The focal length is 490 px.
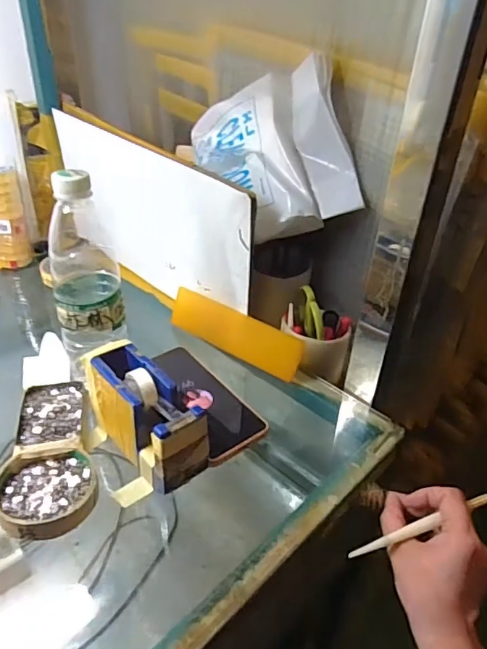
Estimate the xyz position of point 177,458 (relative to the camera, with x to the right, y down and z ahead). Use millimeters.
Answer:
(-54, 110, 402)

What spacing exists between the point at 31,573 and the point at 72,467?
208 millimetres

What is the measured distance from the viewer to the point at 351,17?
49.5 centimetres

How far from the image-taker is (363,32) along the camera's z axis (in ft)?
1.605

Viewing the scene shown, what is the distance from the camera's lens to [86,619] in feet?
1.643

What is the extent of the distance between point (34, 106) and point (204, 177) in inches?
15.01

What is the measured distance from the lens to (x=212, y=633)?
343mm

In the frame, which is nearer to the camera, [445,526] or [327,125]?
[445,526]

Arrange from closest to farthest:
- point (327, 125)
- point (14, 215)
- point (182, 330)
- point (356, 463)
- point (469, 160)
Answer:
1. point (469, 160)
2. point (356, 463)
3. point (327, 125)
4. point (182, 330)
5. point (14, 215)

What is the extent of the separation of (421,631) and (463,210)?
349 mm

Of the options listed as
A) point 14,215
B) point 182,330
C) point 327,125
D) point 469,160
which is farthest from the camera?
point 14,215

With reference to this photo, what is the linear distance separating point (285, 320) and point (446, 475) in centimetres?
53.8

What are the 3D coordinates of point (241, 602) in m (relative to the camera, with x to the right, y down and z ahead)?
(-0.001, 0.203, 0.359)

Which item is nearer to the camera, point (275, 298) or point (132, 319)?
point (275, 298)

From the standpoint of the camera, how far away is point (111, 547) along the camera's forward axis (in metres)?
0.570

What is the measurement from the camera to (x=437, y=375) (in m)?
0.582

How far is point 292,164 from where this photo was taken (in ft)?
1.794

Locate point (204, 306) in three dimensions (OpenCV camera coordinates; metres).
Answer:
(-0.049, -0.023, 0.624)

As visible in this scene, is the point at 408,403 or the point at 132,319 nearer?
the point at 408,403

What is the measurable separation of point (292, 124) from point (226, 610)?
1.601 feet

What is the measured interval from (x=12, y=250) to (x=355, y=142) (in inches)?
20.89

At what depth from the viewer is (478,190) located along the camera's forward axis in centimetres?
43.0

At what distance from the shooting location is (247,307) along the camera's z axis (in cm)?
58.1
